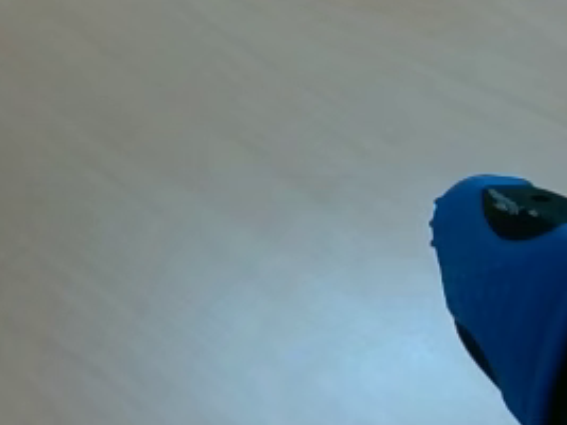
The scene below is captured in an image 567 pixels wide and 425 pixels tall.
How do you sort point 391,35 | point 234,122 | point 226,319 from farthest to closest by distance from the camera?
point 391,35, point 234,122, point 226,319

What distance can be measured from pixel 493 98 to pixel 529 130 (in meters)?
0.02

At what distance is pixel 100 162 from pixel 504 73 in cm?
19.4

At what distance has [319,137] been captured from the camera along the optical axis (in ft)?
1.18

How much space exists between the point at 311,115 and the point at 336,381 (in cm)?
11.4

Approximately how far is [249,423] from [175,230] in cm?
7.8

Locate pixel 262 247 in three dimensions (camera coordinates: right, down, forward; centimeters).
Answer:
(-0.9, 1.4, 33.0)

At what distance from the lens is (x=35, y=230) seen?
0.31 m

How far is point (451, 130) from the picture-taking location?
0.38m

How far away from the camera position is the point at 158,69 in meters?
0.35

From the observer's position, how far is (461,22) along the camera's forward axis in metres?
0.41

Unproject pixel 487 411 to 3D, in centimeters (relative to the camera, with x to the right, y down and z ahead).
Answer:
(7.6, 7.5, 32.7)

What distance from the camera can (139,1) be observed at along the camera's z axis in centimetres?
36.3

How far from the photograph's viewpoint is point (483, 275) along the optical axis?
0.11 meters

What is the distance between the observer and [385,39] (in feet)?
1.28

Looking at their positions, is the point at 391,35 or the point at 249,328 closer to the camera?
the point at 249,328

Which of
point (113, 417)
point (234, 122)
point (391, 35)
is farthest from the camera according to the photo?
point (391, 35)

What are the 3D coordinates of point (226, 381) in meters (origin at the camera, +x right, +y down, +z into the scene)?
(-0.021, 0.061, 0.304)

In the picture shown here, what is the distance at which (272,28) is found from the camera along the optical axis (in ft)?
1.24

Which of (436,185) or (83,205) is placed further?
(436,185)

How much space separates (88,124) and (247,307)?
0.321 ft

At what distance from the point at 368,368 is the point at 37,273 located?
5.08 inches

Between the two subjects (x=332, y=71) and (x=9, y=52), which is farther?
(x=332, y=71)
